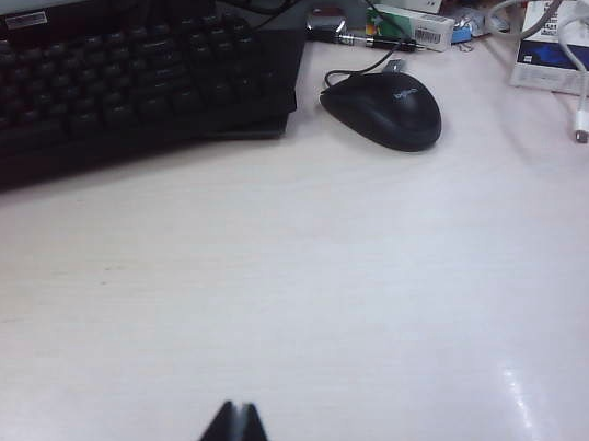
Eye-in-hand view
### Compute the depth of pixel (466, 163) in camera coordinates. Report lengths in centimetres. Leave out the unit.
35.3

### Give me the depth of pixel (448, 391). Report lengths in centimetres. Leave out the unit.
22.4

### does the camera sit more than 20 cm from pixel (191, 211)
Yes.

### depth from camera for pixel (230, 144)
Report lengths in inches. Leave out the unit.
15.1

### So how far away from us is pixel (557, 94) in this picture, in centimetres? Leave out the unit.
42.3

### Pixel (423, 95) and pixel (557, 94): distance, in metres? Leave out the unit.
0.140

